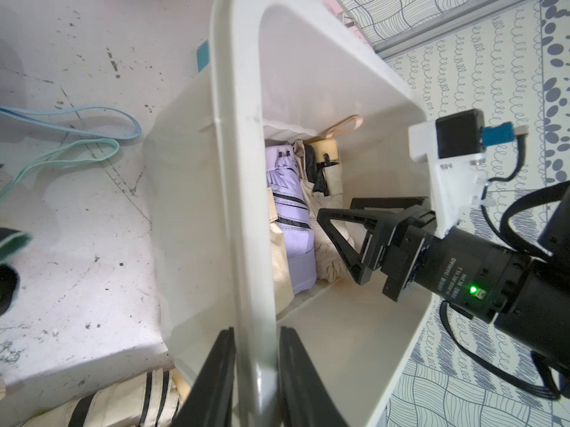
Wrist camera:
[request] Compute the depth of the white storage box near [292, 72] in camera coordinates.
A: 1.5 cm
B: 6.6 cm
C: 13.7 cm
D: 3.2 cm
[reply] C
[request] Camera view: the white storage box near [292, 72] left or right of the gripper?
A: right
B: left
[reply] A
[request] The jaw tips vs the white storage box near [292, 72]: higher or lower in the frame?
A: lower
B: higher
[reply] A
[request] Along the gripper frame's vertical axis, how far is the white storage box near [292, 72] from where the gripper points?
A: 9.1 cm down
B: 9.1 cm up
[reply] B
